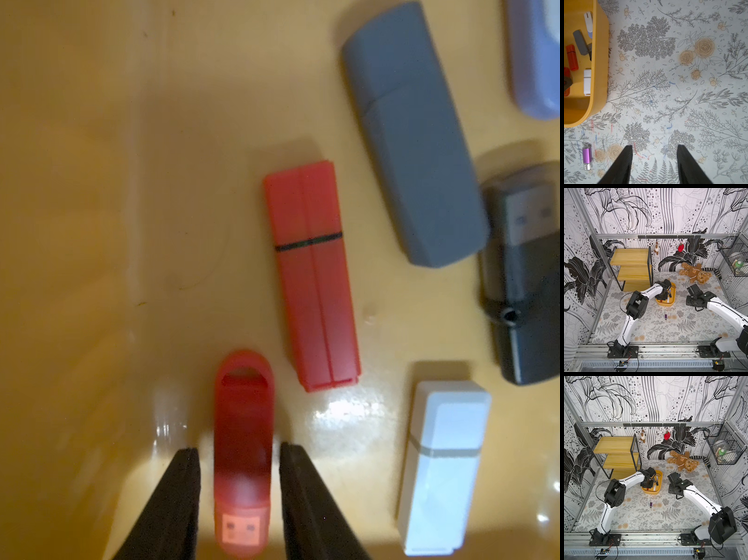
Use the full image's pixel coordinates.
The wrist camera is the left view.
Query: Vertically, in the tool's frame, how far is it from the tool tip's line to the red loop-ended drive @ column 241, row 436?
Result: 9 millimeters up.
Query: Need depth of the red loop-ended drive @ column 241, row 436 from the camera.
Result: Approx. 92 millimeters.
